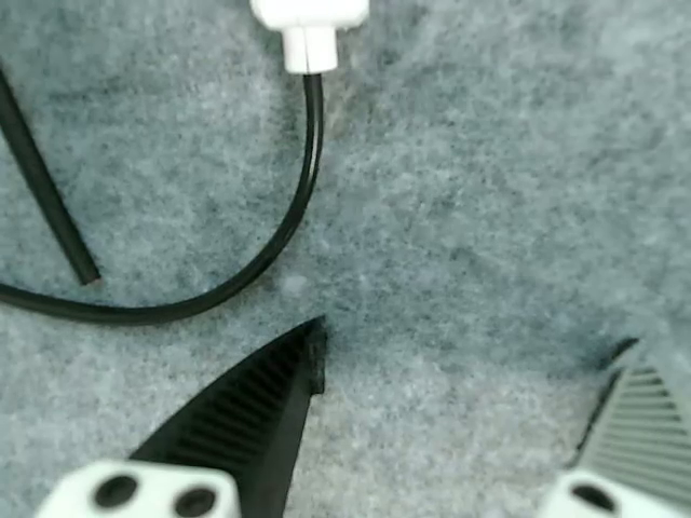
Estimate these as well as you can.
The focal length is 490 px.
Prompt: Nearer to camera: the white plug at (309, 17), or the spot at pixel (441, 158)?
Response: white plug at (309, 17)

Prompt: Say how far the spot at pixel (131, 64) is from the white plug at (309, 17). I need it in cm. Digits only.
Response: 4.7

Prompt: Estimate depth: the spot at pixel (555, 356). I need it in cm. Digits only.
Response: 10.8

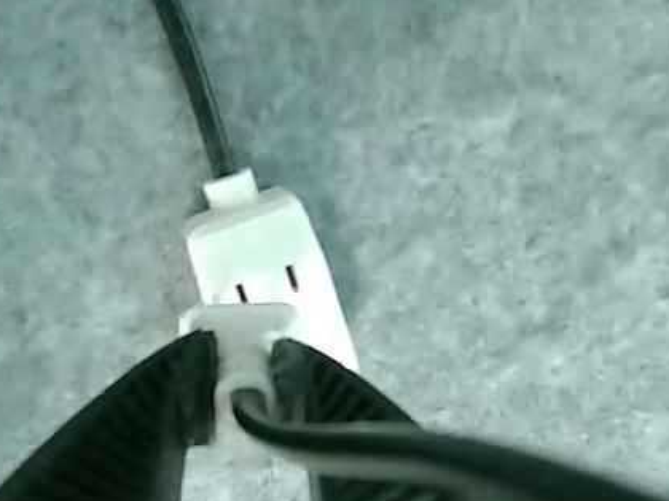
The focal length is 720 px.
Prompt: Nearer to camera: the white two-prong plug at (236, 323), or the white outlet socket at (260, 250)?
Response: white two-prong plug

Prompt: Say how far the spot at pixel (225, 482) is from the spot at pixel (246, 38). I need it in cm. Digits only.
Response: 11.5

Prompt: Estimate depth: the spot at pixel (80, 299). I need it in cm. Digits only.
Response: 16.8

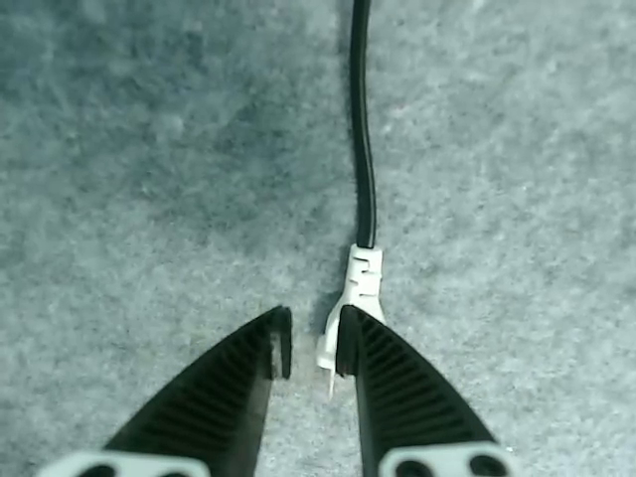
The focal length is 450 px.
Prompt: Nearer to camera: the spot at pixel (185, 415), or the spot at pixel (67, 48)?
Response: spot at pixel (185, 415)

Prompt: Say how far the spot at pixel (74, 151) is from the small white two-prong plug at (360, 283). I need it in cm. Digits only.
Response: 8.9

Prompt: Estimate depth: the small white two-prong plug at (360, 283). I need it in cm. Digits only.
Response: 13.2

